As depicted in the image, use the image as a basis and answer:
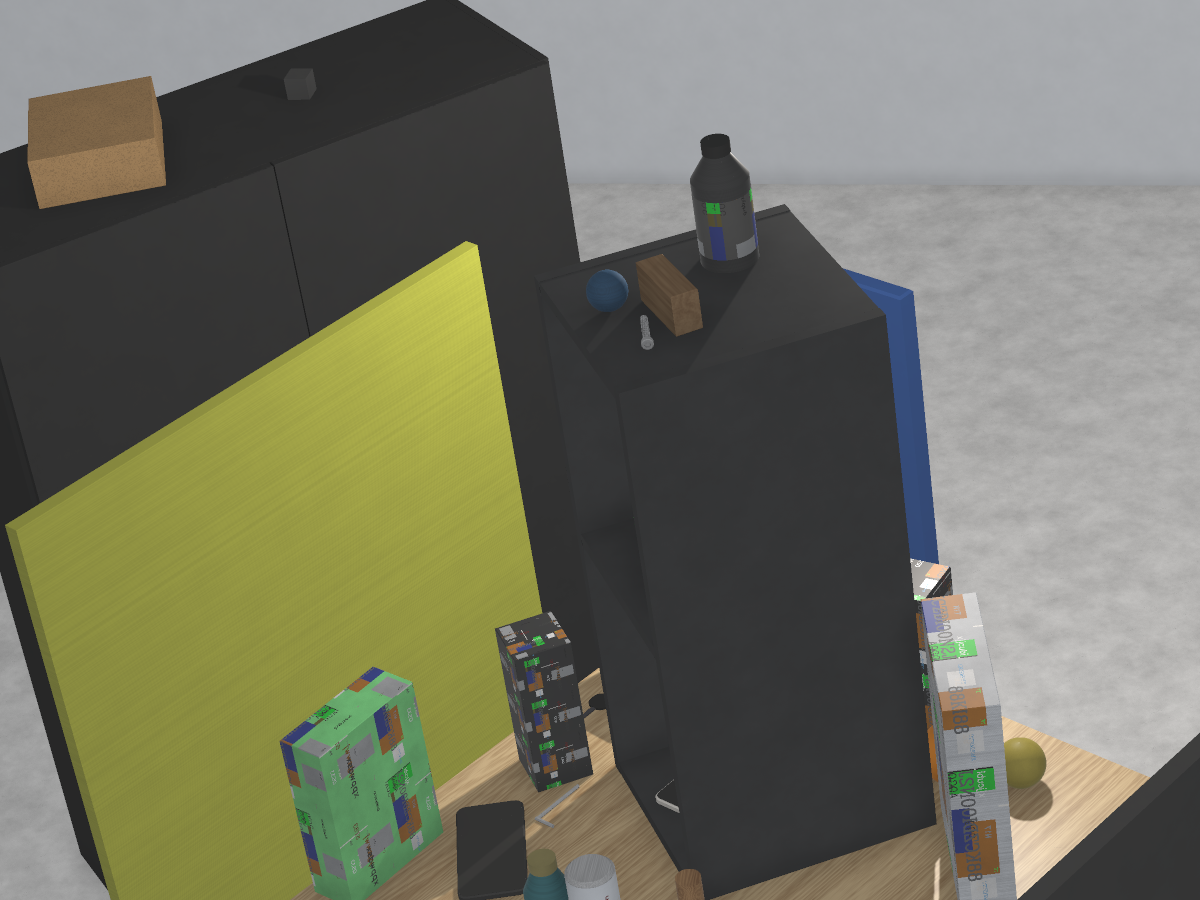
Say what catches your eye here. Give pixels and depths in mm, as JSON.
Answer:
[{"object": "ball", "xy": [607, 290], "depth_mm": 3189}, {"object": "box", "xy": [544, 701], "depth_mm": 3563}]

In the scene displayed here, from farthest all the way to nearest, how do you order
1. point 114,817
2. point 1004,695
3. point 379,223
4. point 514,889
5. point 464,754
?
point 1004,695
point 379,223
point 464,754
point 114,817
point 514,889

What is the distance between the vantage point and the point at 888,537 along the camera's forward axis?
327.1cm

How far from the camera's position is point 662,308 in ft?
10.394

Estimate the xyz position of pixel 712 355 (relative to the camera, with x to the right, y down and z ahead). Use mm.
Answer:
(110, -93, 3117)

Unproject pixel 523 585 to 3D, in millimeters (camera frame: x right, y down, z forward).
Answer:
(-100, 177, 4164)

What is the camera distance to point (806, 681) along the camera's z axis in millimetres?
3326

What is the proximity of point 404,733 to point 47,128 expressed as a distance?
1.276 meters

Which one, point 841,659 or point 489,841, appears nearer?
point 841,659

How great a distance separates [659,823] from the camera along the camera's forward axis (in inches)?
138.64

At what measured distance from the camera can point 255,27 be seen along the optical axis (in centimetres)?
676.0

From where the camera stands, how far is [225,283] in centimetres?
437.3

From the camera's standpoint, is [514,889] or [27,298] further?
[27,298]

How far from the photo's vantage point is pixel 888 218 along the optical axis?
6.456 meters

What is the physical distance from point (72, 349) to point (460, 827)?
3.501ft

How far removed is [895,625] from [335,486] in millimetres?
829

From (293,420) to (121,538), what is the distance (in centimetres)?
27.1

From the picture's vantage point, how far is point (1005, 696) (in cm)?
507.4
